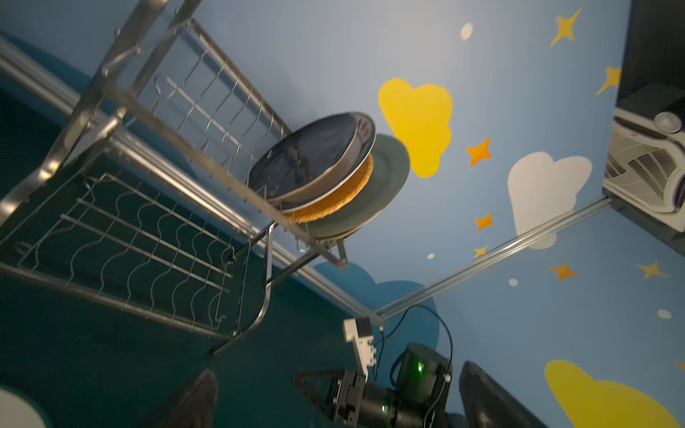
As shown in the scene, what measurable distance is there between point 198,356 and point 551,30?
2.852 ft

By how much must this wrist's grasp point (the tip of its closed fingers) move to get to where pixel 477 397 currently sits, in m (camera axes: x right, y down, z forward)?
(0.049, 0.001, -0.012)

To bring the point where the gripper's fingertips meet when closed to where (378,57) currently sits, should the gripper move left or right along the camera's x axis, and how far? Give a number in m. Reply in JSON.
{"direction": "right", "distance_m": 0.076}

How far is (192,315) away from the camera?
46.9cm

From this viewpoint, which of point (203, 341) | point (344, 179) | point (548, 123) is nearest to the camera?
point (344, 179)

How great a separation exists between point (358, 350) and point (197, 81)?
500mm

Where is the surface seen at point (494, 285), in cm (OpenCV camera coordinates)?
(56.1, 16.4, 85.3)

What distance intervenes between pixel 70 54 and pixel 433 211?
79.8cm

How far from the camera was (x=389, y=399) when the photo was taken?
1.057ft

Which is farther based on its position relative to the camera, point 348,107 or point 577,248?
point 577,248

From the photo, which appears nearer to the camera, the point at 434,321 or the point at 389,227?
the point at 389,227

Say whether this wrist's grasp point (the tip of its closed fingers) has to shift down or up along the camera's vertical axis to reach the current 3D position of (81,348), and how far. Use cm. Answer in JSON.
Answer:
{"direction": "down", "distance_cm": 9.0}

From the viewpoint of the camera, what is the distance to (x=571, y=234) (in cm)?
79.9

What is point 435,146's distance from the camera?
0.57 m

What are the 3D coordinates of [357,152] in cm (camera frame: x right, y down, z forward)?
(2.6, -10.1, 31.0)

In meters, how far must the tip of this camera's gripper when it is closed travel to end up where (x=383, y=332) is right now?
0.98

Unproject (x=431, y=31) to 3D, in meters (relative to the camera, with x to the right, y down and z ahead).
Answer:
(0.166, -0.340, 0.424)

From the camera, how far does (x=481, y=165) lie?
2.056ft

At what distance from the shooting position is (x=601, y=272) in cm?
70.8

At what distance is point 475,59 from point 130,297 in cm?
74.4

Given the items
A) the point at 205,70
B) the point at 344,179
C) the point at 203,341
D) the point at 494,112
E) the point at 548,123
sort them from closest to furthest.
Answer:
the point at 344,179 < the point at 205,70 < the point at 203,341 < the point at 494,112 < the point at 548,123

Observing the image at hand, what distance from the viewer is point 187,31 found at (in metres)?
0.37

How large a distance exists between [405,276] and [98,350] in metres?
0.82

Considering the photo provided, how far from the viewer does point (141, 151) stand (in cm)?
44.9

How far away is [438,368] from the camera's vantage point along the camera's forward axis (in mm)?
308

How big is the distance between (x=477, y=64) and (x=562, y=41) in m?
0.17

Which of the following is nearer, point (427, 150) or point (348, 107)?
point (348, 107)
